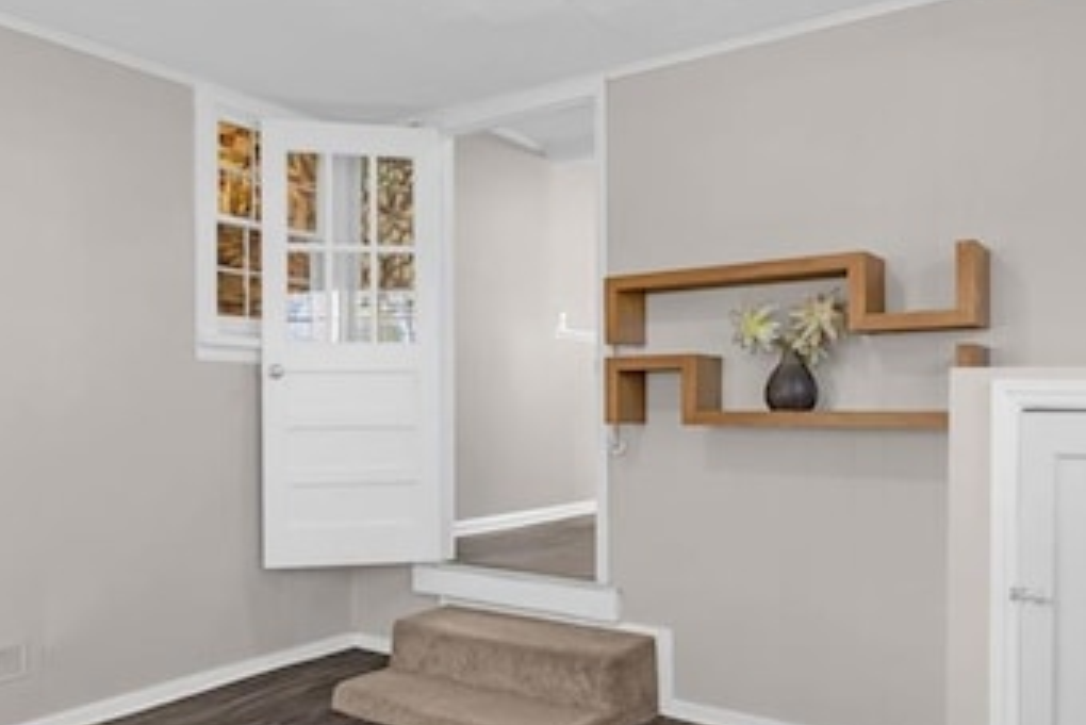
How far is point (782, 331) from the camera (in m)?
3.342
